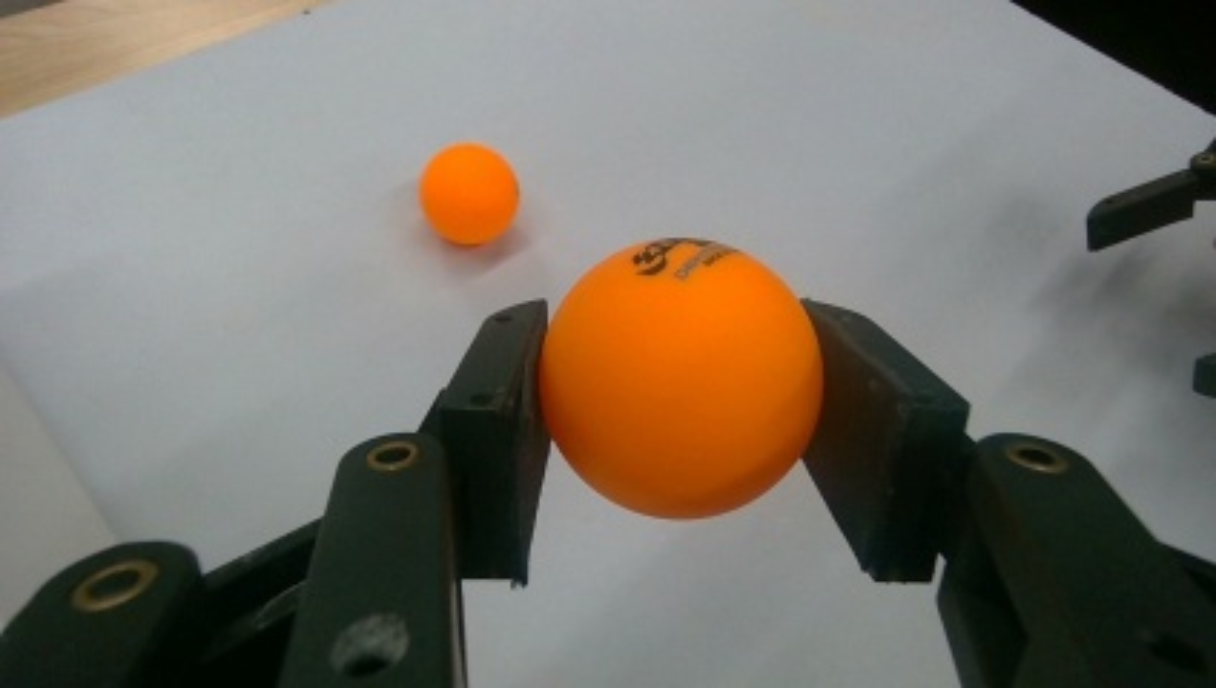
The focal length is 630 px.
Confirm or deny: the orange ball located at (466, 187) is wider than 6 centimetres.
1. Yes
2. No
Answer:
2
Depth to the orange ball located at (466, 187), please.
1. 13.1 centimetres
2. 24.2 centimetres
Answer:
2
